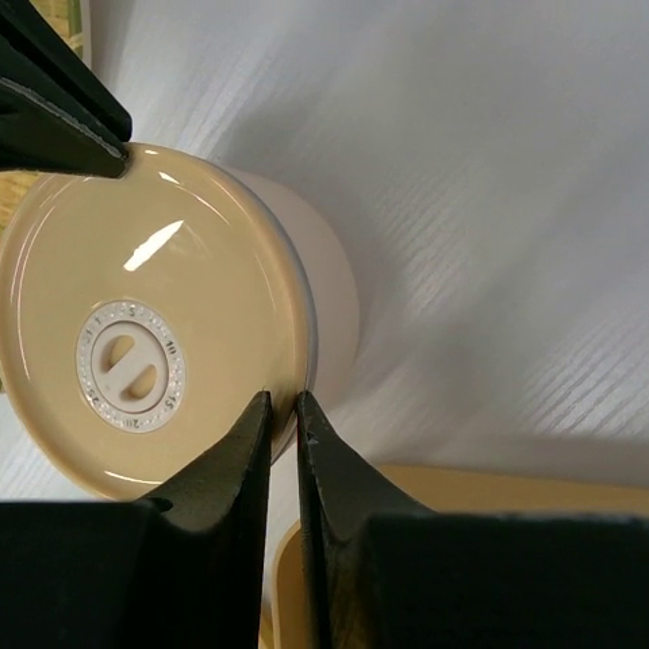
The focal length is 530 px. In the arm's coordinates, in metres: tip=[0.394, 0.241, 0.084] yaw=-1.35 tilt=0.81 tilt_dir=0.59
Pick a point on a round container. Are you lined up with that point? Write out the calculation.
Round container: at (175, 290)
Where the gripper would land, going straight down: (334, 366)
Error right in the image ≈ -0.034 m
Error up in the image ≈ 0.030 m
Image right, in the arm's axes = (cos(yaw), sin(yaw)) = (cos(-1.35), sin(-1.35)) = (0.219, -0.976)
Image up, in the arm's axes = (-sin(yaw), cos(yaw)) = (0.976, 0.219)
Move = error right * image right + error up * image up = -0.034 * (0.219, -0.976) + 0.030 * (0.976, 0.219) = (0.022, 0.040) m
Goal = tip + move = (0.394, 0.241) + (0.022, 0.040) = (0.416, 0.281) m
Distance to move = sqrt(0.022^2 + 0.040^2) = 0.046 m
Lined up (within 0.02 m)? 0.046 >= 0.02, so no
